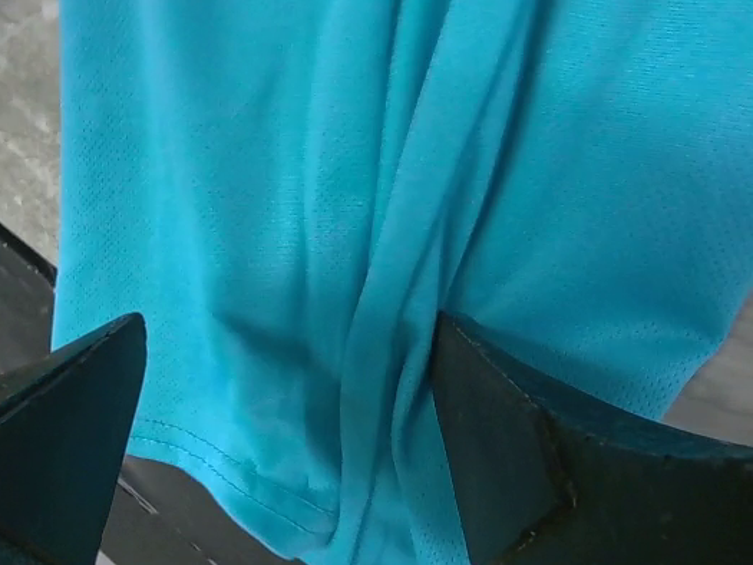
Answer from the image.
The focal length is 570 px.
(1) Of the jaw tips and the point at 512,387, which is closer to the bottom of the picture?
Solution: The point at 512,387.
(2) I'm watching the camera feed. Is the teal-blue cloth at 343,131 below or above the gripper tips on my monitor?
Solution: Above.
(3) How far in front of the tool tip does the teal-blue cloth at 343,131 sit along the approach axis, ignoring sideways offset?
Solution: Approx. 28 millimeters.
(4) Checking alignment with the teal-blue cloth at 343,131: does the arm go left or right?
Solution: Right.
